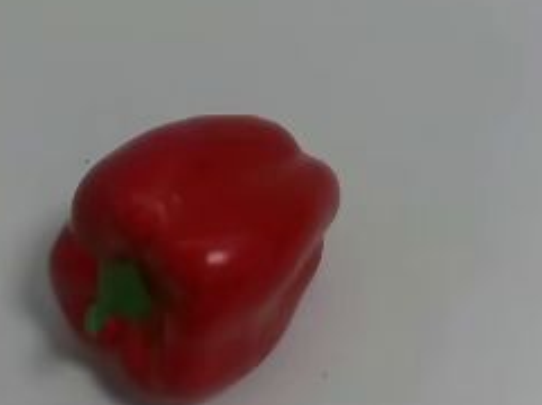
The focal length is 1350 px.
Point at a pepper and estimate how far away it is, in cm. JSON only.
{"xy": [187, 246], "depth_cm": 37.3}
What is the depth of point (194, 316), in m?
0.375
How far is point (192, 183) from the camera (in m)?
0.390
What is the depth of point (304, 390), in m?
0.425
